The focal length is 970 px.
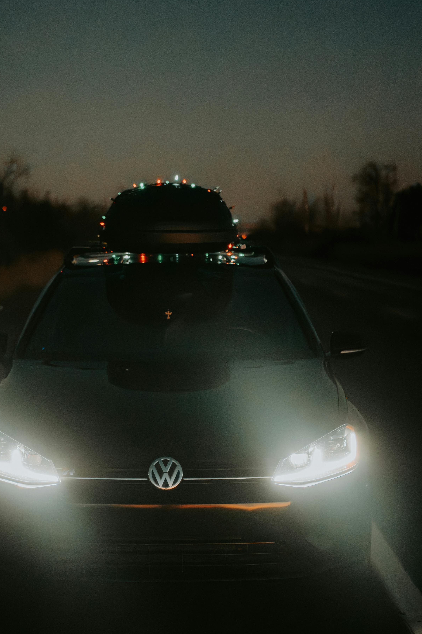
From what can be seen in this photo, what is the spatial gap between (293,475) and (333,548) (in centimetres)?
34

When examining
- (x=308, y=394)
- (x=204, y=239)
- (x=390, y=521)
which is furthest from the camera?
(x=204, y=239)

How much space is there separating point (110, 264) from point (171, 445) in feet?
8.30

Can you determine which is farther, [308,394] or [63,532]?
[308,394]

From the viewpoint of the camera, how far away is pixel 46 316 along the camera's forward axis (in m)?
5.78

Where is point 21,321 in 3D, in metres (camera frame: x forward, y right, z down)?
(18.84, -3.73, 0.09)

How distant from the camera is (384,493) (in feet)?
22.0

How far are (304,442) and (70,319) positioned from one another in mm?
2054

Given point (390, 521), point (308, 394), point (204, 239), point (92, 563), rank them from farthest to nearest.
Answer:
point (204, 239) → point (390, 521) → point (308, 394) → point (92, 563)

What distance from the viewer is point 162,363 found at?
193 inches

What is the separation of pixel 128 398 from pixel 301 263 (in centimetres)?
5773

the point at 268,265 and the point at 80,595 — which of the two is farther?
the point at 268,265

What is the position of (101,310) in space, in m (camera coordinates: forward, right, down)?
(5.77, -0.66, -0.04)

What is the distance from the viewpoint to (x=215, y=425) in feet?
13.7

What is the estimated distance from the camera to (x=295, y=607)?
4.43m

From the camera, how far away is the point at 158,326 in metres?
5.56

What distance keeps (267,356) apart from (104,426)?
4.33 feet

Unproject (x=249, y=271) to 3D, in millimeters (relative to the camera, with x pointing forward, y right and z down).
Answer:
(6231, 248, -291)

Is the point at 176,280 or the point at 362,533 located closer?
the point at 362,533

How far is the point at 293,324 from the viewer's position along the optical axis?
581 centimetres

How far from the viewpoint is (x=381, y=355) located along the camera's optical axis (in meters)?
14.4

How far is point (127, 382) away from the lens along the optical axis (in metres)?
4.60

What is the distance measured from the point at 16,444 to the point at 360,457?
4.99ft
